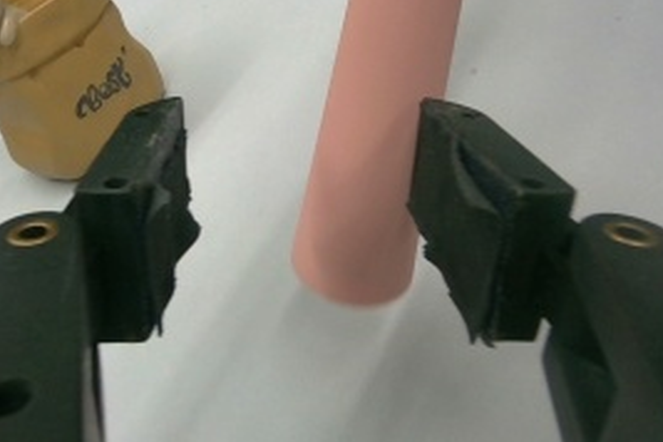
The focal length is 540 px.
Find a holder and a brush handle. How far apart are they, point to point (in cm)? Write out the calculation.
Holder: at (55, 70), depth ≈ 22.6 cm
Brush handle: at (398, 53), depth ≈ 13.0 cm
Difference across the image ≈ 12.1 cm
Depth difference = 22.6 - 13.0 = 9.6 cm
Total distance = √(difference across the image² + depth difference²) = √(12.1² + 9.6²) = 15.4 cm
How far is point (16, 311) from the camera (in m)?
0.06
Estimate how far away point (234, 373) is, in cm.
16.5
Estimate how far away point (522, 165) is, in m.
0.08
